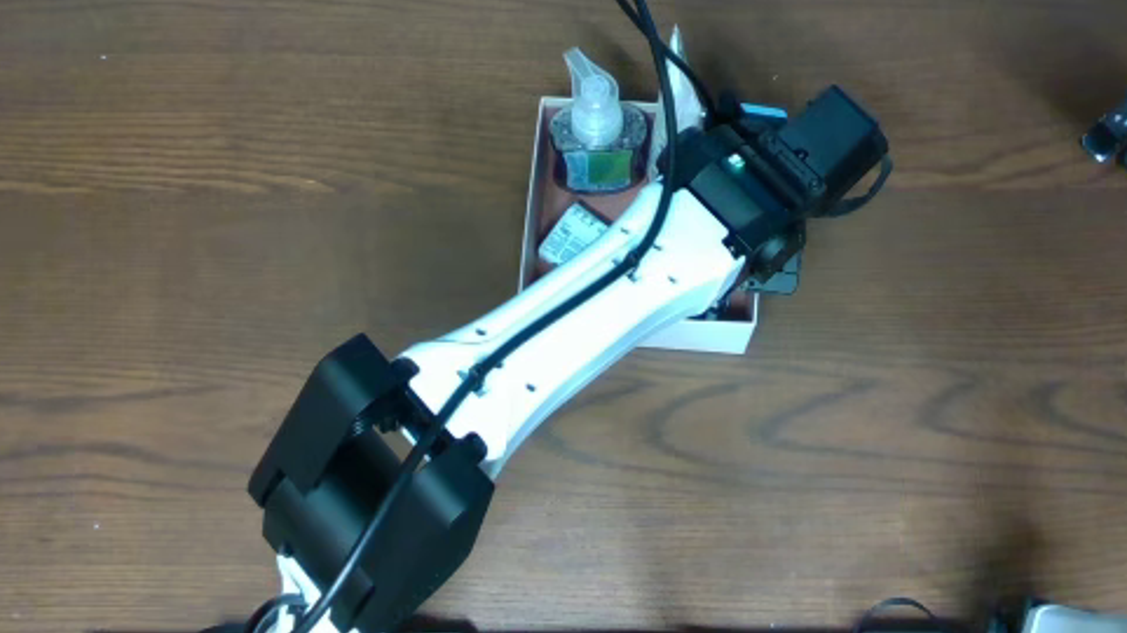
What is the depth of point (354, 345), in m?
0.457
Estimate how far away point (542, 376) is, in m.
0.474
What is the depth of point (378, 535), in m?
0.453
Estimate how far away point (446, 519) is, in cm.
42.9
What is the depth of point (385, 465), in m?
0.502
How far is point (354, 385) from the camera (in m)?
0.448
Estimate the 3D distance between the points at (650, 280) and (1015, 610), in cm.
39.5
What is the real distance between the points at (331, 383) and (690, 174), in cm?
21.0
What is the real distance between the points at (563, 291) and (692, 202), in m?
0.089
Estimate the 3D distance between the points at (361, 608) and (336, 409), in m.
0.093
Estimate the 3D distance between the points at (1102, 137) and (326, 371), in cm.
51.9
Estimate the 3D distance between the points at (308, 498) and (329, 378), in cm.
6.9
